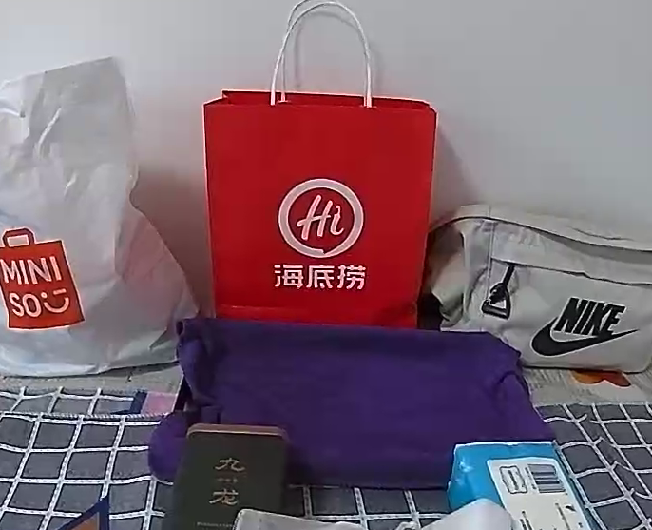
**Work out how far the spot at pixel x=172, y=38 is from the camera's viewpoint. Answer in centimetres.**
62.3 cm.

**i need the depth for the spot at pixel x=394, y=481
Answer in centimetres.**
45.5 cm.

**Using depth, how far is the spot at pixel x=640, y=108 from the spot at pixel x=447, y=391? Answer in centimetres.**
48.3 cm.

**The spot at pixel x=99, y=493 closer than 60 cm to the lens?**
Yep.

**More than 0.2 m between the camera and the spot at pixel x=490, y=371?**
Yep.

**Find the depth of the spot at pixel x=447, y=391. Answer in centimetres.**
59.4 cm.

